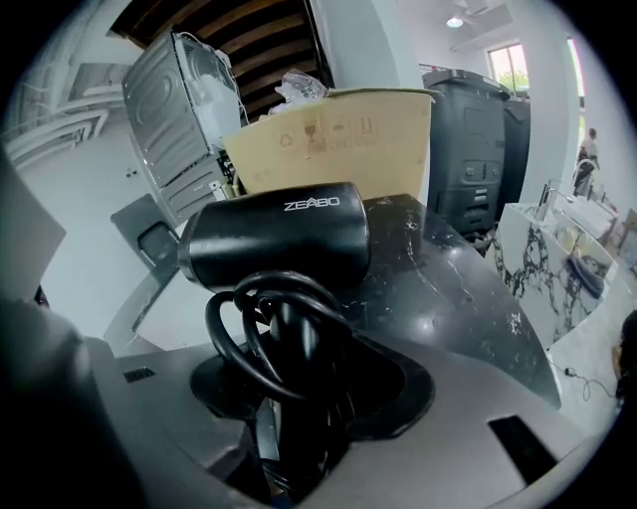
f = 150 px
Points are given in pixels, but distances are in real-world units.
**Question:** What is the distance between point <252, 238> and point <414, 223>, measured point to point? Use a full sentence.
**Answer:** distance from point <252, 238> to point <414, 223> is roughly 28.9 cm

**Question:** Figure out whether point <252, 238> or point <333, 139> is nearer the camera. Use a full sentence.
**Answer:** In this photo, of point <333, 139> and point <252, 238>, the one closer to the camera is point <252, 238>.

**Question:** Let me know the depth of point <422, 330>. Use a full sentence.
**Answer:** Relative to the camera, point <422, 330> sits at a depth of 12.1 cm.

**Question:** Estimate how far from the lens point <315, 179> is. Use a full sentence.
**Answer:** Point <315, 179> appears at a camera distance of 36.6 cm.

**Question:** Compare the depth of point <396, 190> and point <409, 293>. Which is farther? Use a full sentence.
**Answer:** For point <396, 190> versus point <409, 293>, the deeper object is point <396, 190>.

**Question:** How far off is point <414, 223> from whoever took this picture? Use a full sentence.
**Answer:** The camera sees point <414, 223> at a depth of 25.9 cm.

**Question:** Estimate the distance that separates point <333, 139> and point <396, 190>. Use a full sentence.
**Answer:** Measured point to point, point <333, 139> and point <396, 190> are 22.0 cm apart.

